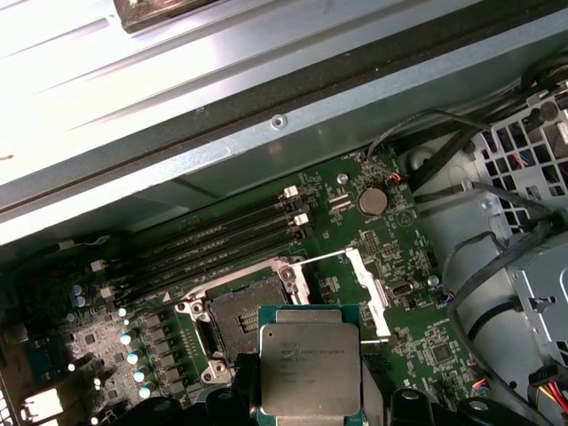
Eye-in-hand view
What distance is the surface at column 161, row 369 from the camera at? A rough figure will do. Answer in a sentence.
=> Relative to the camera, the surface at column 161, row 369 sits at a depth of 259mm.
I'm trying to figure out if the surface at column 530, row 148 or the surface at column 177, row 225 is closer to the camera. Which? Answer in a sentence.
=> Of the surface at column 530, row 148 and the surface at column 177, row 225, the camera is closer to the surface at column 530, row 148.
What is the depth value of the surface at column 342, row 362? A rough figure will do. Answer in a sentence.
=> The camera is separated from the surface at column 342, row 362 by 140mm.
